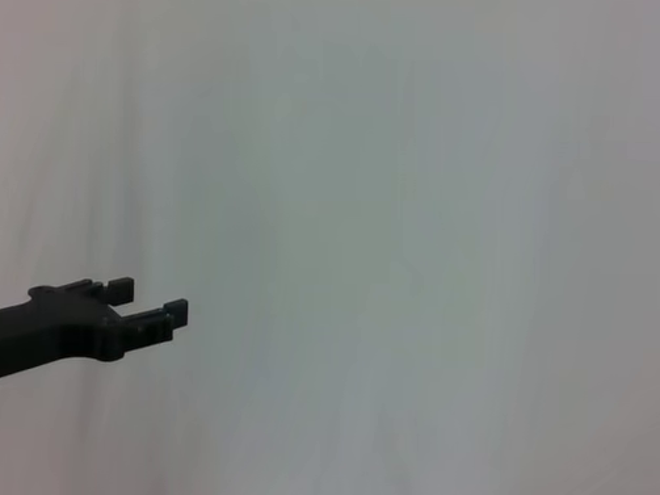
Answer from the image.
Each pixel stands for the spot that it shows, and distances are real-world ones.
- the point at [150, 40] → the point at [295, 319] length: 40.9 centimetres
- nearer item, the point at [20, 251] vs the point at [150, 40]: The point at [150, 40]
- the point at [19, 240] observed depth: 103.9 centimetres
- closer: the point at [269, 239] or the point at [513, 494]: The point at [513, 494]
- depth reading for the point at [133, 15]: 91.9 centimetres
